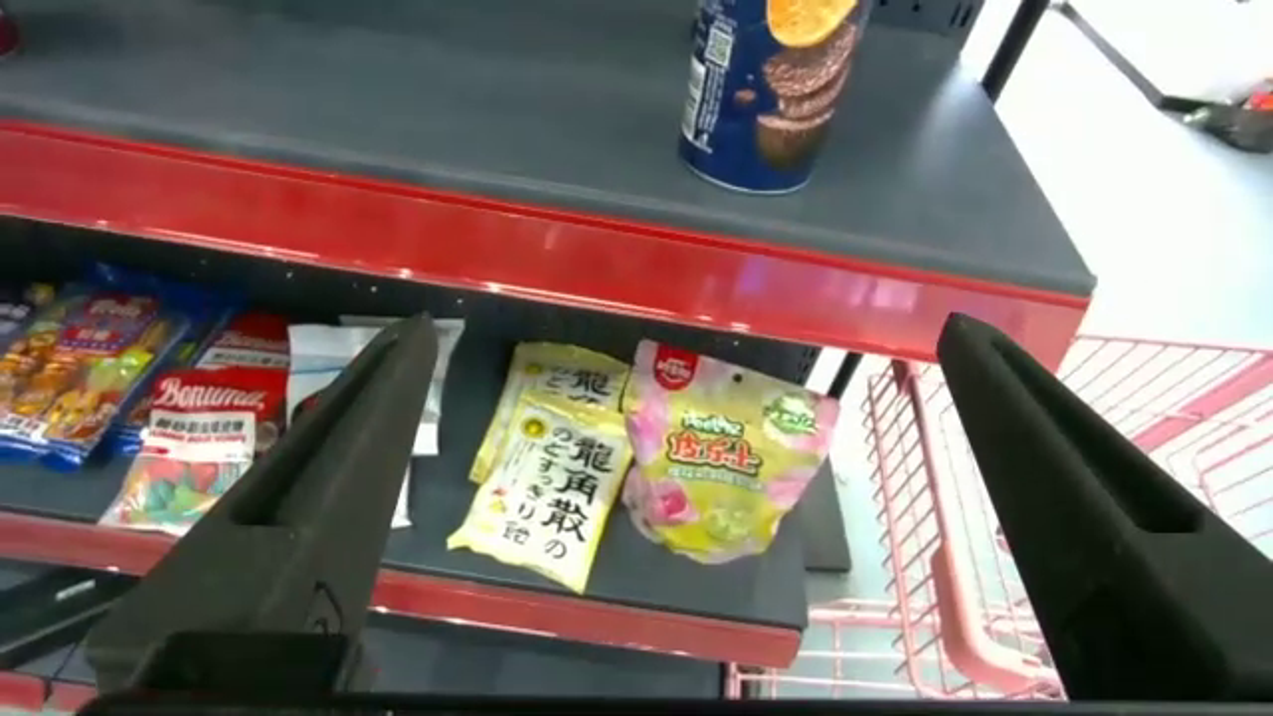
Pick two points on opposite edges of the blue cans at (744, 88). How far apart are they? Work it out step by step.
Actual size ≈ 6.2 cm
Endpoints: (688, 81), (836, 100)
Apparent size = √((836 − 688)² + (100 − 81)²) = 149 px
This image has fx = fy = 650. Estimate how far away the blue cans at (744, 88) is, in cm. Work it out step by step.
Distance from the camera = focal length × actual size ÷ apparent size = 650 × 6.2 ÷ 149 = 27.0 cm
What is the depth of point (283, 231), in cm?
27.9
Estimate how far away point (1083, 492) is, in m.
0.085
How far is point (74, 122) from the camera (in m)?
0.274
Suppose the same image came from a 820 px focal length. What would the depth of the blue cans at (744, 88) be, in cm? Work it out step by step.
Distance from the camera = focal length × actual size ÷ apparent size = 820 × 6.2 ÷ 149 = 34.1 cm
